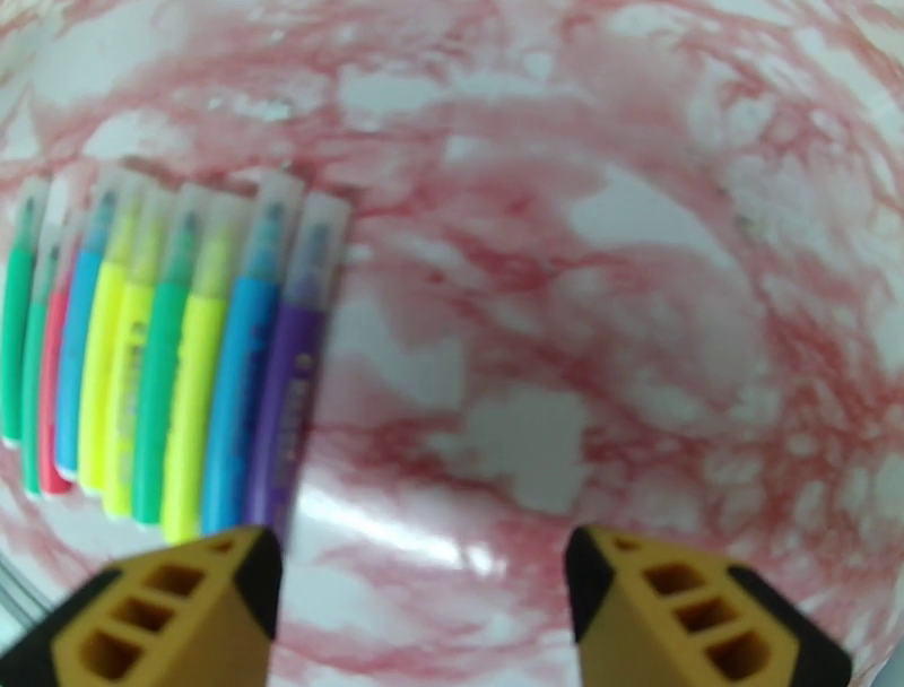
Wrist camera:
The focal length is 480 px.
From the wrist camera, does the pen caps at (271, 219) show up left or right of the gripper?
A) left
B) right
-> A)
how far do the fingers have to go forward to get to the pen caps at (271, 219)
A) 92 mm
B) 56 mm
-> A)
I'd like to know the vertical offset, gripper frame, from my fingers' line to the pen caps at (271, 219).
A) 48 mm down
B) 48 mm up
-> B)
